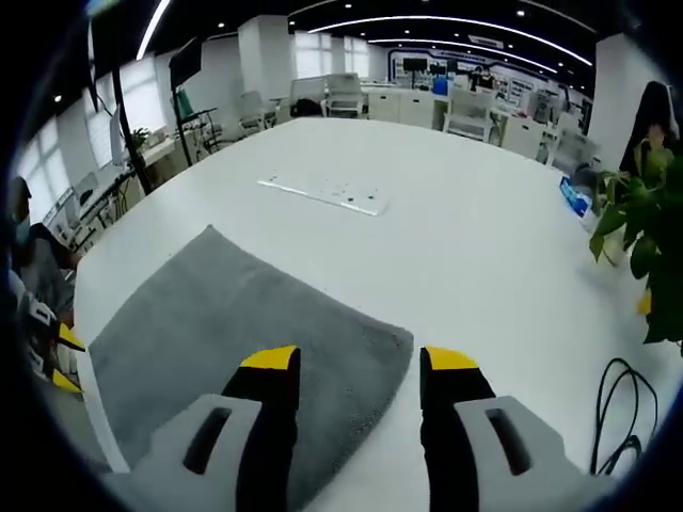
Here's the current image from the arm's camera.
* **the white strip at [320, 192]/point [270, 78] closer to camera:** the white strip at [320, 192]
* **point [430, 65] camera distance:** 3735 mm
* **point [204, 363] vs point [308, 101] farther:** point [308, 101]
